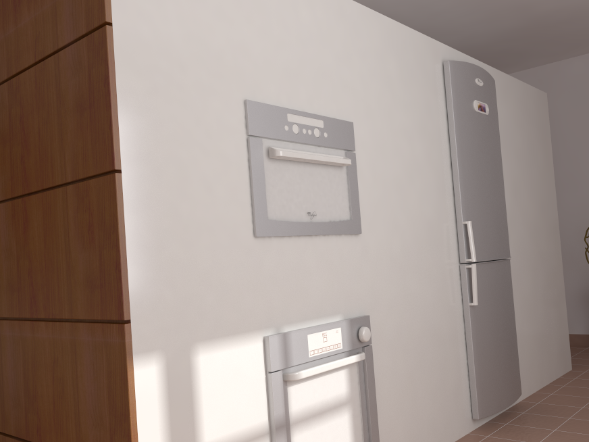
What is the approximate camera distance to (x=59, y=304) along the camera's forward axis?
177 cm

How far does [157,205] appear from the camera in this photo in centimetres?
168

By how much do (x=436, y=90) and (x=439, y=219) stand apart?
2.19 feet

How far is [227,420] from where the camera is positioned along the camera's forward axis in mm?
1795

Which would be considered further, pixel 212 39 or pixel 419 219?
pixel 419 219

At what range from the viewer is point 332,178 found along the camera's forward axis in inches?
90.9

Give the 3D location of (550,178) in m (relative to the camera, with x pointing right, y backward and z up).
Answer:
(1.83, -4.34, 0.30)

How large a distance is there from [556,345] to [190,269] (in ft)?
10.6

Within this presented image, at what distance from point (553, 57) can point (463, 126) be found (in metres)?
2.66

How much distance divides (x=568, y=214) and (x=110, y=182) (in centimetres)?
472

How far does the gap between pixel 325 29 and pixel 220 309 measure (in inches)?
47.9

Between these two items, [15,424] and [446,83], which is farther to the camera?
[446,83]

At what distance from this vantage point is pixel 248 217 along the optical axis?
1950 mm

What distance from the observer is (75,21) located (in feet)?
5.60

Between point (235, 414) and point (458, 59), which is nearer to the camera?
point (235, 414)

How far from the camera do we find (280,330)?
2015mm

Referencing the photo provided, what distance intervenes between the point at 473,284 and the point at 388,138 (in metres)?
0.93

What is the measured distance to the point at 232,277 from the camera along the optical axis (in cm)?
187

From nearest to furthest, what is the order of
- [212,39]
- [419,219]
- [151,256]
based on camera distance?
[151,256], [212,39], [419,219]

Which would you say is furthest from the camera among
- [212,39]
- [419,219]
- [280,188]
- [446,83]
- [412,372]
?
[446,83]

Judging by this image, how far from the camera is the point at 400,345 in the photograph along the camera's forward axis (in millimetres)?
2590

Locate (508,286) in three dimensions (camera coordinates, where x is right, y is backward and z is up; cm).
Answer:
(122, -343, -37)

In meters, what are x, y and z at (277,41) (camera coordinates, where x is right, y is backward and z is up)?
(-0.06, -2.15, 0.64)
